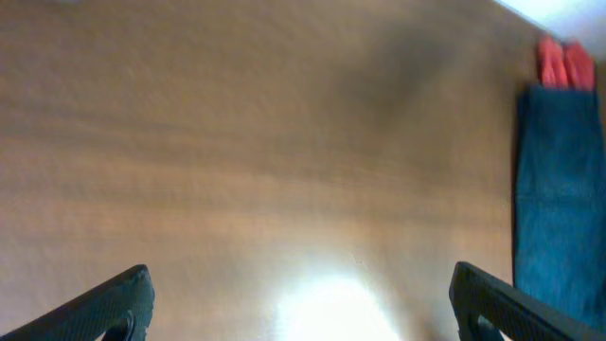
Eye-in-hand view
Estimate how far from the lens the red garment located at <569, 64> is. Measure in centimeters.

75.3 centimeters, roughly.

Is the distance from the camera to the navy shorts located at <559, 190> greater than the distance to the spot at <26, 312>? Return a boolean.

true

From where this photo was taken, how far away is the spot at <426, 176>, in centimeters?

Depth: 51.8 centimeters.

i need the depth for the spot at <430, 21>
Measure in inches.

It's 21.7 inches away.

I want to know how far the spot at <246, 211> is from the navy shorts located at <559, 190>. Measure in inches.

It comes to 27.9 inches.

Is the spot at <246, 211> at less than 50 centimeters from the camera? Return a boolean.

true

